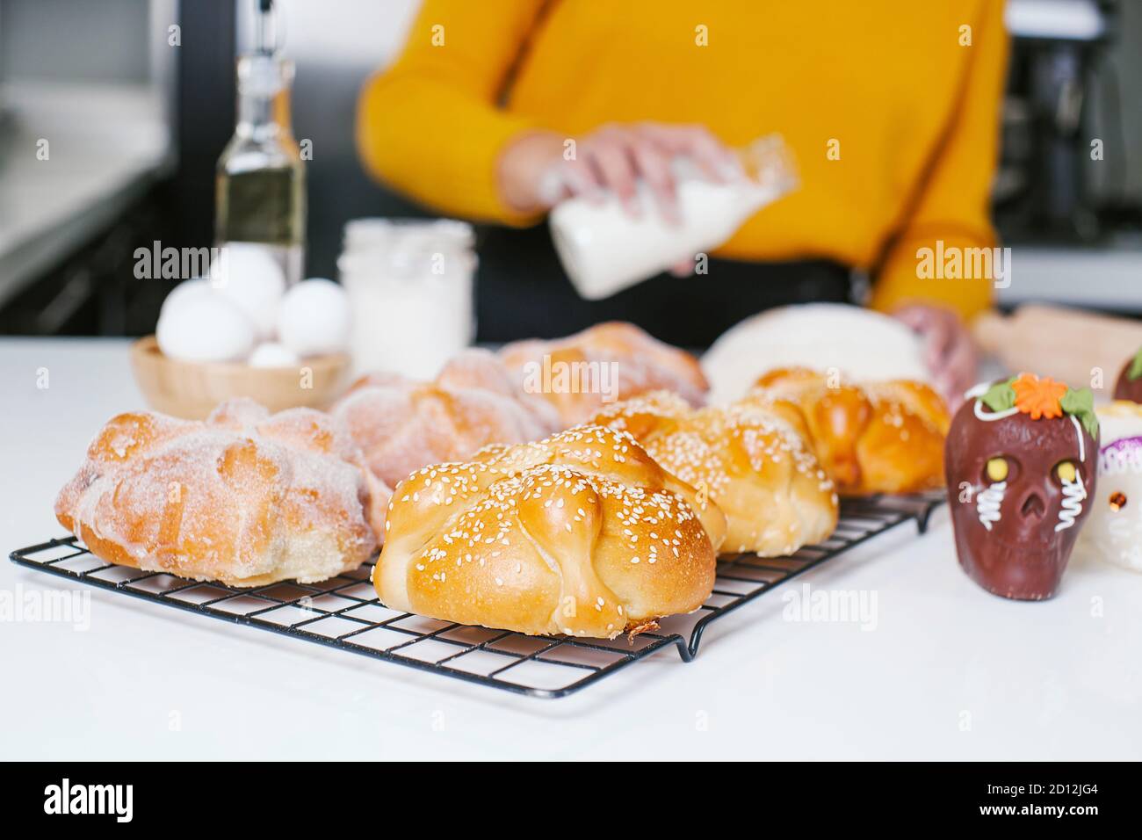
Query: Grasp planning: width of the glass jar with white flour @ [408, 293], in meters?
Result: 0.077 meters.
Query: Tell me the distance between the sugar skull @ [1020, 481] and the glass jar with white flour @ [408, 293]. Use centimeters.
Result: 42.8 centimeters.
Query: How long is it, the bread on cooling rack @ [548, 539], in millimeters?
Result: 140 millimeters.
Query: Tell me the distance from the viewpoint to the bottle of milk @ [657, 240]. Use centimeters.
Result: 111.9 centimeters.
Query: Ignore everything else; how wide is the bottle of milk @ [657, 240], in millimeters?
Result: 55 millimeters.
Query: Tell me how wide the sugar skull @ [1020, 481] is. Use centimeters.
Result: 6.7 centimeters.
